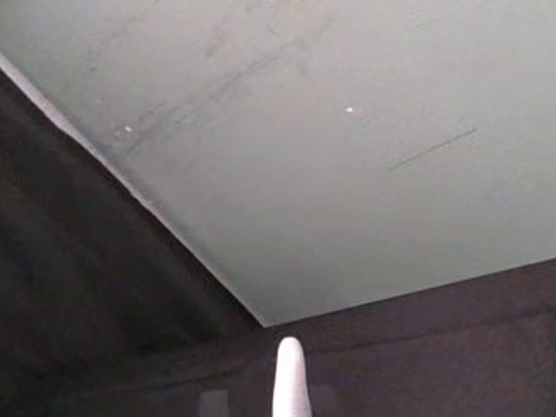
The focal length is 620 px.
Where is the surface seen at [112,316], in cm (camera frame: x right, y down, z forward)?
(-26.7, 17.5, 99.4)

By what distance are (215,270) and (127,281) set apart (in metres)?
0.153

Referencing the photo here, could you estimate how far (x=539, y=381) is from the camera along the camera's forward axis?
322 millimetres

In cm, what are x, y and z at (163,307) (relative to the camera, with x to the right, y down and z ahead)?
(-19.2, 16.5, 103.7)

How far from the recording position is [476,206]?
0.773 meters

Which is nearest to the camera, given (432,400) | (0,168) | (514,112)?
(432,400)

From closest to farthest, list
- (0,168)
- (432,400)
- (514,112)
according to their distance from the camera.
(432,400), (514,112), (0,168)

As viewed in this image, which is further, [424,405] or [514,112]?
[514,112]

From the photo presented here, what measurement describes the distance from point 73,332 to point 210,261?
0.827ft

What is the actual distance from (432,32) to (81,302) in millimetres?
659

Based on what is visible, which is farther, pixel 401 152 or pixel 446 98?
pixel 401 152

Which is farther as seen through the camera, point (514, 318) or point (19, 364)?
point (19, 364)

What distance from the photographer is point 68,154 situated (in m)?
0.943

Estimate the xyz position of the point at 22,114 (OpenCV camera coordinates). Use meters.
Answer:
(-0.393, -0.145, 0.923)

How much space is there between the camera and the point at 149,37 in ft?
2.528

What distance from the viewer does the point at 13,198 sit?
35.92 inches

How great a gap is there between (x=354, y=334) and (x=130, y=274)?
0.634 meters

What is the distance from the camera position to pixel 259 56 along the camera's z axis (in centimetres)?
73.0

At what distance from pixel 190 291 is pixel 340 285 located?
24.1 centimetres

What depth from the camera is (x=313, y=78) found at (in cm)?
72.5

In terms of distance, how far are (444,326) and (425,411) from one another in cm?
5.9

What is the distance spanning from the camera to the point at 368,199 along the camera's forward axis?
83.1cm

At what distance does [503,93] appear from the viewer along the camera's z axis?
2.153 feet
